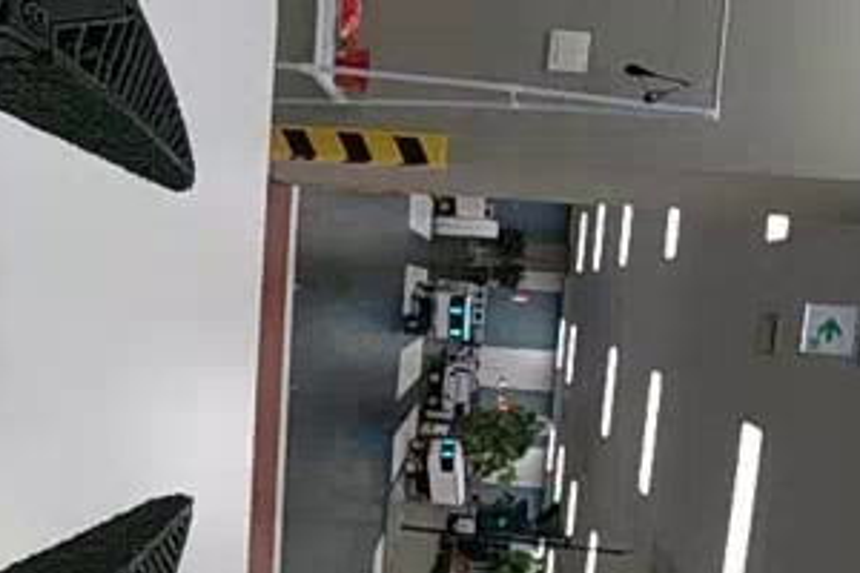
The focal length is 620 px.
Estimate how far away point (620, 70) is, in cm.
193.5
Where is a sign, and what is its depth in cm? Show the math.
Location: (829, 322)
Edge pixels: (801, 330), (858, 330)
Size in pixels = 858 - 801 = 57 px
Actual size ≈ 24.8 cm
Depth = focal length × actual size / size in pixels = 620 × 24.8 / 57 = 269.8 cm
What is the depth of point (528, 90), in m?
1.665
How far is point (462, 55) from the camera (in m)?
1.981
